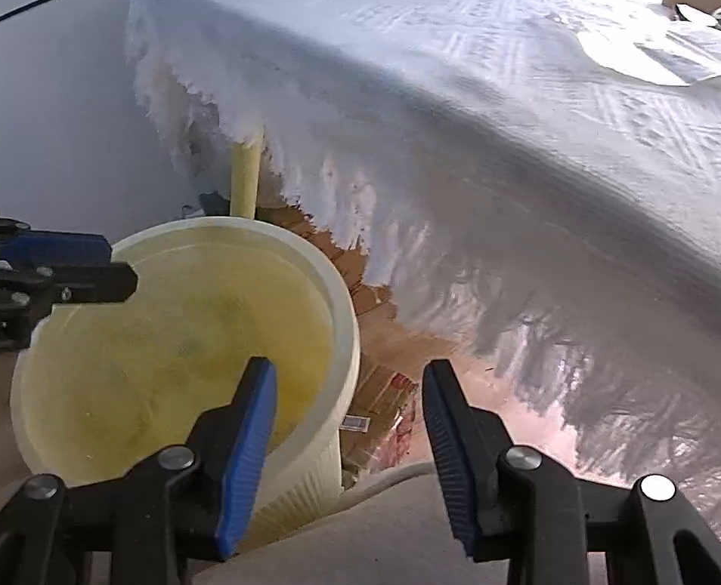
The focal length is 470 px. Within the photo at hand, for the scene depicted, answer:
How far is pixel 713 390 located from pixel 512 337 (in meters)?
0.09

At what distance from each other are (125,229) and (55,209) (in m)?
0.17

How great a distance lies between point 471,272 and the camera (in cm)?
18.6

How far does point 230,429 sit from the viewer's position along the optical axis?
9.0 centimetres

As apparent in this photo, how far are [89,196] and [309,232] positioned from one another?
0.46 meters

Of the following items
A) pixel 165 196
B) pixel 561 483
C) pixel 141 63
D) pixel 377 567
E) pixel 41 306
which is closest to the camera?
pixel 561 483

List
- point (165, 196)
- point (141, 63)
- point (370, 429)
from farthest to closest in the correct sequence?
point (165, 196), point (141, 63), point (370, 429)

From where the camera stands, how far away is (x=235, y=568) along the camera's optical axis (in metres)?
0.22

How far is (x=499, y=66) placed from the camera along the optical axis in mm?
191

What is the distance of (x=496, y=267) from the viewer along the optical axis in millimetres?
173

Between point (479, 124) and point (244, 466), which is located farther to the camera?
point (479, 124)

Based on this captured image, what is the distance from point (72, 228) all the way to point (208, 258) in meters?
0.68

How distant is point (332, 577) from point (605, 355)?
168mm

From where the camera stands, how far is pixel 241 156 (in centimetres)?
64.5

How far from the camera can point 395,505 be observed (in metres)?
0.25

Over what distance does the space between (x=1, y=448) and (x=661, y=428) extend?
1137mm

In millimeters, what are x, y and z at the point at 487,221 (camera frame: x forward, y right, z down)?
(166, 47, -26)

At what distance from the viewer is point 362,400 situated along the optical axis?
50.5 centimetres

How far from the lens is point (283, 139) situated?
0.29m

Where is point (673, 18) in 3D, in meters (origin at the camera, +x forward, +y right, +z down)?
(0.337, 0.332, -0.273)

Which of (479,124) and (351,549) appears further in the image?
(351,549)

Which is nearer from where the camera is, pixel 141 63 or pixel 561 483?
pixel 561 483

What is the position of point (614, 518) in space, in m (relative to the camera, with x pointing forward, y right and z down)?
(0.068, 0.046, 0.042)
